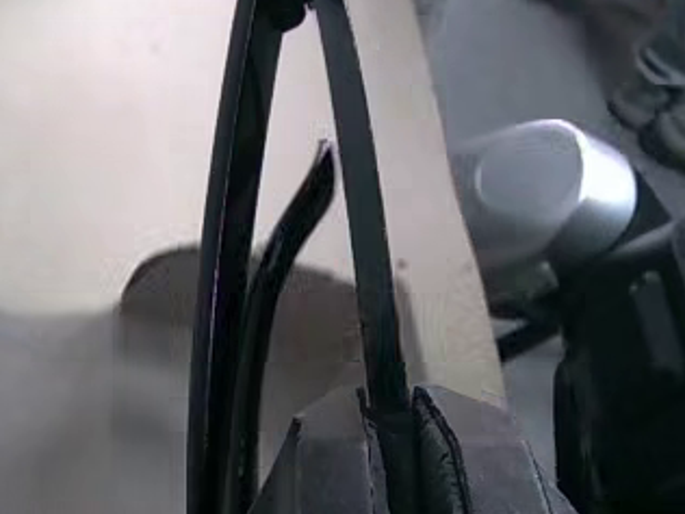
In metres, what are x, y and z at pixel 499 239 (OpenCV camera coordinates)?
(0.081, -0.008, 0.448)

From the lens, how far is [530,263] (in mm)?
440

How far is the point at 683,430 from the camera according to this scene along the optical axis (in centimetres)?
33.4

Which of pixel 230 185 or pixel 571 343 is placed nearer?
pixel 230 185

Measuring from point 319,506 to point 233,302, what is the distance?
45 millimetres

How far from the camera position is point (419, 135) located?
251mm

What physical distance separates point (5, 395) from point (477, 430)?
0.349ft

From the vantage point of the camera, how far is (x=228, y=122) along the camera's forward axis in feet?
0.370

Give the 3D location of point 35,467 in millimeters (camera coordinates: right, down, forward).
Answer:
(-55, 38, 148)

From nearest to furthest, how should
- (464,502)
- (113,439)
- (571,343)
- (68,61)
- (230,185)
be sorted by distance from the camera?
1. (464,502)
2. (230,185)
3. (113,439)
4. (68,61)
5. (571,343)

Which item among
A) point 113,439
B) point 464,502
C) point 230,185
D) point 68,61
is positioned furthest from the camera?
point 68,61

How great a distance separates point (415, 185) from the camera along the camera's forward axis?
23.8cm

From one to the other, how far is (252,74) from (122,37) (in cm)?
12.6

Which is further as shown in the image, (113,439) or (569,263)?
(569,263)

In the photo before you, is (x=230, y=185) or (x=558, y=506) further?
(x=230, y=185)

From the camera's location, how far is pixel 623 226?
0.420 meters

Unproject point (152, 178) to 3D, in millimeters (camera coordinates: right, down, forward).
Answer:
(-44, -18, 200)

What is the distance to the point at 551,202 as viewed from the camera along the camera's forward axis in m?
0.434

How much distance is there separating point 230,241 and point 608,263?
0.317 meters

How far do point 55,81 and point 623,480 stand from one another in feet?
0.896

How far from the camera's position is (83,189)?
19.1cm

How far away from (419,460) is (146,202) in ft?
0.432

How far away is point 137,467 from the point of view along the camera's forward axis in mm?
156
